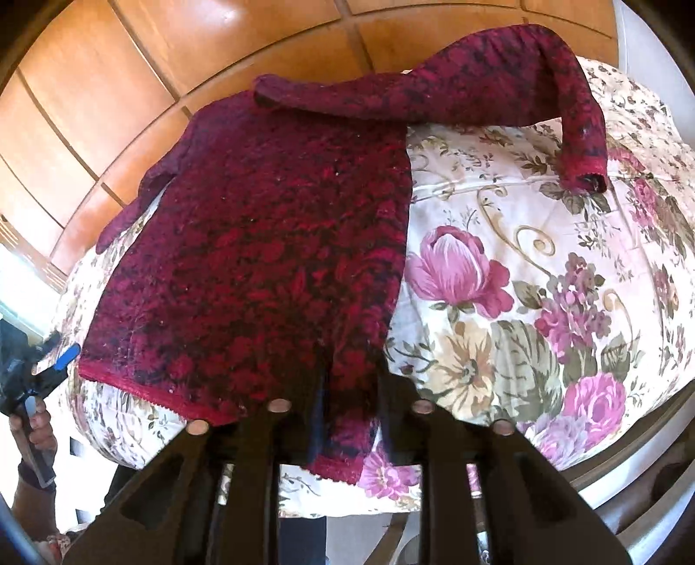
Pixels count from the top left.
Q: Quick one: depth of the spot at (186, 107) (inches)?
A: The depth is 16.8 in.
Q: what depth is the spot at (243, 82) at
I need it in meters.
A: The camera is 0.413 m from the spot at (243, 82).
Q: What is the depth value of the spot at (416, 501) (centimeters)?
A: The camera is 12.6 cm from the spot at (416, 501).
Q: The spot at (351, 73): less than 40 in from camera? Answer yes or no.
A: yes
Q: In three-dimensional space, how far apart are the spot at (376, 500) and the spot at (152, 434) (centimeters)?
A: 20.3 cm
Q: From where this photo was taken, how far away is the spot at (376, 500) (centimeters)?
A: 13.0 cm from the camera.
